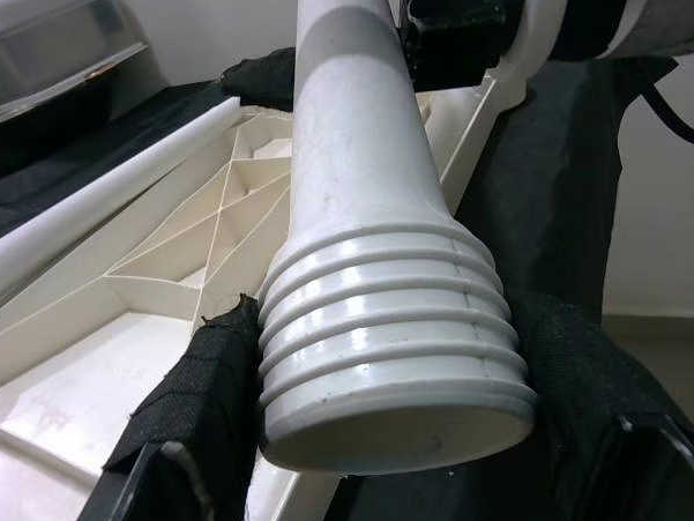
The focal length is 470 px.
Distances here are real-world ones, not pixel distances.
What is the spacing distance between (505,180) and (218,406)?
32.5cm

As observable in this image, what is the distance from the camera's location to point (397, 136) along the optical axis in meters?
0.106

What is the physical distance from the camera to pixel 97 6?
867 mm

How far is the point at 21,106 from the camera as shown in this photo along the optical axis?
0.780 m

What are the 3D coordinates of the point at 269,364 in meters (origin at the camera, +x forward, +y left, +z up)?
(0.078, 0.013, -0.017)

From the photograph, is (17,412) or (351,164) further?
(17,412)

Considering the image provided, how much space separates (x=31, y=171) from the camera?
2.593 ft

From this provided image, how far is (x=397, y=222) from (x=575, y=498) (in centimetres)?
4.9

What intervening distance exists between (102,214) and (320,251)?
1.390 feet

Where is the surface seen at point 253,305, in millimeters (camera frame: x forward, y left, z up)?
(96, 19, -9)

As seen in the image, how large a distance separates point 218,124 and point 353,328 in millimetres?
513

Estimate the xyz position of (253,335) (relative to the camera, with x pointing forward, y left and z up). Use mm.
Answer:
(88, 17, -14)

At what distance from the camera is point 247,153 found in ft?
1.762

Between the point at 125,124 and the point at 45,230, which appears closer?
the point at 45,230

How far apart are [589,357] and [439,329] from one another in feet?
0.076

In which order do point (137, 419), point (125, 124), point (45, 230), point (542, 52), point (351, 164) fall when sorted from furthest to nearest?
point (125, 124)
point (45, 230)
point (542, 52)
point (351, 164)
point (137, 419)

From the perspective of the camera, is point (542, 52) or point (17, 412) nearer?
point (542, 52)

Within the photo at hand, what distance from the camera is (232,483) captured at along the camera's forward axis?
2.87 inches

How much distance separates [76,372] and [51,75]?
685 millimetres

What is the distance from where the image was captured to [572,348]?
0.237ft

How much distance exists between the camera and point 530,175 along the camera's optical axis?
1.135ft

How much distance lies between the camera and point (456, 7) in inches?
5.29

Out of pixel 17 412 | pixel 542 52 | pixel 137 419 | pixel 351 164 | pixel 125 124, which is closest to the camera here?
pixel 137 419
